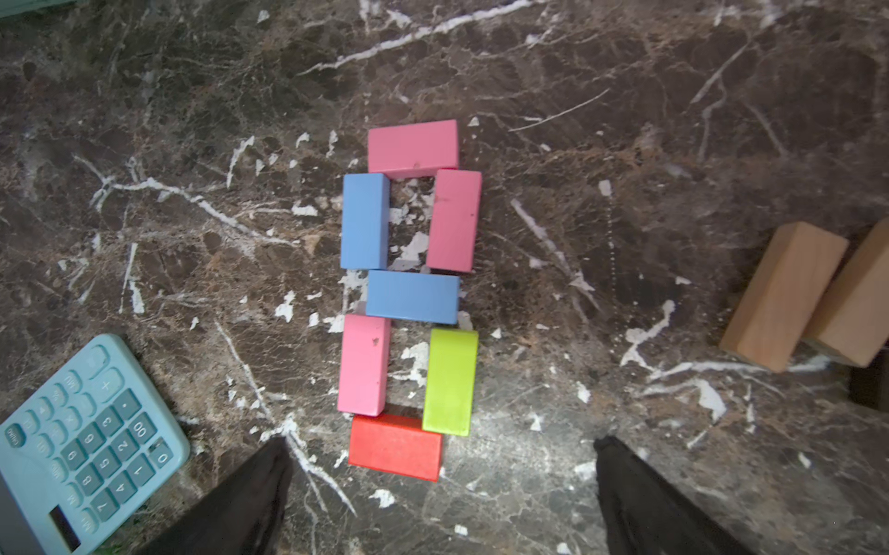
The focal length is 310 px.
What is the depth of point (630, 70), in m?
0.199
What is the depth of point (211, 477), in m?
0.238
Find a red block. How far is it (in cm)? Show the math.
Position in the image: (390, 444)
Edge pixels: (351, 435), (440, 453)
Size in the image = sqrt((440 - 351)**2 + (453 - 435)**2) = 91 px
Real size ~ 6.0 cm
Distance from the camera = focal length * real size / size in the image = 310 * 6.0 / 91 = 20.4 cm
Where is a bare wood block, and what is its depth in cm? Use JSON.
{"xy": [804, 253], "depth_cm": 16.7}
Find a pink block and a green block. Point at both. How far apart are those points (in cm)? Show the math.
Pink block: pixel (409, 151), depth ~ 20.6 cm
Green block: pixel (449, 378), depth ~ 19.6 cm
Difference across the image ~ 13.9 cm
Depth difference = 20.6 - 19.6 = 1.0 cm
Total distance = sqrt(difference across the image**2 + depth difference**2) = sqrt(13.9**2 + 1.0**2) = 13.9 cm
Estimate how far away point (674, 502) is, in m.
0.068
